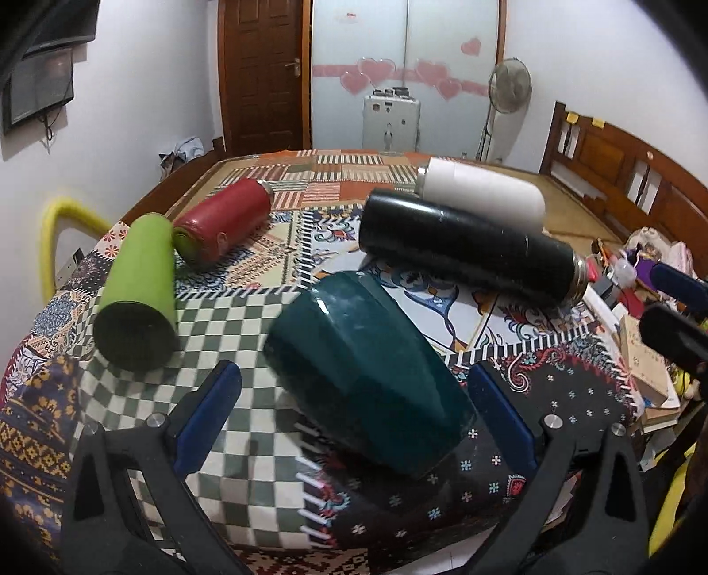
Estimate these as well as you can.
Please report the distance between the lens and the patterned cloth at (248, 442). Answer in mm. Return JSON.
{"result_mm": 124}
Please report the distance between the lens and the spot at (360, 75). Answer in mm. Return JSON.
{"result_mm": 1578}
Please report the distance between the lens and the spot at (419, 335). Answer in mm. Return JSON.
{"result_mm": 111}
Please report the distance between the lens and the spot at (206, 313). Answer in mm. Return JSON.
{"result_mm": 200}
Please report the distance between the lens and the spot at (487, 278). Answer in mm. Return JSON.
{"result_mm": 205}
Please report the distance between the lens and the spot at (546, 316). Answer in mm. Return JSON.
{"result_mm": 203}
